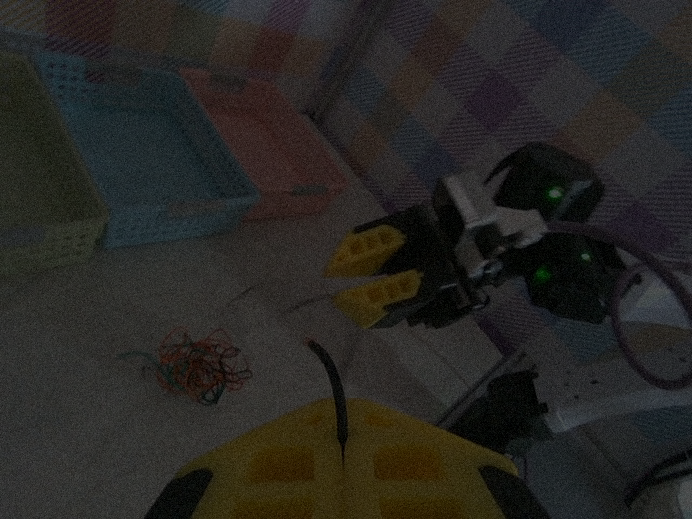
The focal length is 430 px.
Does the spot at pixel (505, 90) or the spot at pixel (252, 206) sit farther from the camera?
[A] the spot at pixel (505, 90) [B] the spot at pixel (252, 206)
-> A
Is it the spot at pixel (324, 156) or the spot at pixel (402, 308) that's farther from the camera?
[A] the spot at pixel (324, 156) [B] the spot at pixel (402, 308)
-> A
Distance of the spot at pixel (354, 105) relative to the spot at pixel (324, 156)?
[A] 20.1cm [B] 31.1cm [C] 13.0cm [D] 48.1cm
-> B
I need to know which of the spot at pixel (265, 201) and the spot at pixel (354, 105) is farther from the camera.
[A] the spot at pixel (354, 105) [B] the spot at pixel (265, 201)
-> A
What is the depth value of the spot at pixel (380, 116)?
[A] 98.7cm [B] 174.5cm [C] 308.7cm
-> A
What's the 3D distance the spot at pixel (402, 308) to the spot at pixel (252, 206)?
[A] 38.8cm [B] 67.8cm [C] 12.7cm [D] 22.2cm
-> A
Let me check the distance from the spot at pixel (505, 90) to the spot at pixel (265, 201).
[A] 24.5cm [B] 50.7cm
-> B
